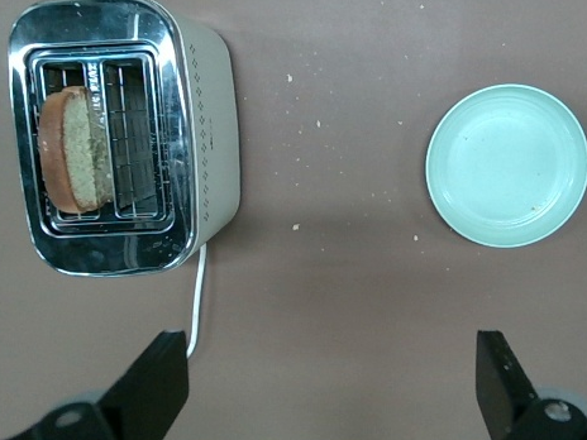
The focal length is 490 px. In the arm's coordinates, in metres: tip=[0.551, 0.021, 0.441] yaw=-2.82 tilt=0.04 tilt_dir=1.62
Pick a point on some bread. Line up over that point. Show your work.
Bread: pixel (72, 140)
Spot straight below the gripper: (360, 158)
Offset right in the picture ≈ -0.226 m
Offset up in the picture ≈ 0.047 m
Picture right, in the arm's axes = (cos(yaw), sin(yaw)) = (cos(-2.82), sin(-2.82)) = (-0.949, -0.316)
Picture up, in the arm's axes = (-sin(yaw), cos(yaw)) = (0.316, -0.949)
Move = offset right × picture right + offset up × picture up = -0.226 × (-0.949, -0.316) + 0.047 × (0.316, -0.949) = (0.229, 0.027) m
Target = tip + move = (0.551, 0.021) + (0.229, 0.027) = (0.780, 0.048) m
Distance to move = √(0.229² + 0.027²) = 0.231 m
Lined up before moving (within 0.02 m)? 0.231 ≥ 0.02, so no
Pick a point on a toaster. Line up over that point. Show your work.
Toaster: pixel (153, 68)
Spot straight below the gripper: (360, 158)
Offset right in the picture ≈ -0.171 m
Offset up in the picture ≈ 0.104 m
Picture right, in the arm's axes = (cos(yaw), sin(yaw)) = (cos(-2.82), sin(-2.82)) = (-0.949, -0.316)
Picture up, in the arm's axes = (-sin(yaw), cos(yaw)) = (0.316, -0.949)
Move = offset right × picture right + offset up × picture up = -0.171 × (-0.949, -0.316) + 0.104 × (0.316, -0.949) = (0.195, -0.045) m
Target = tip + move = (0.551, 0.021) + (0.195, -0.045) = (0.746, -0.024) m
Distance to move = √(0.195² + (-0.045)²) = 0.200 m
Lined up before moving (within 0.02 m)? 0.200 ≥ 0.02, so no
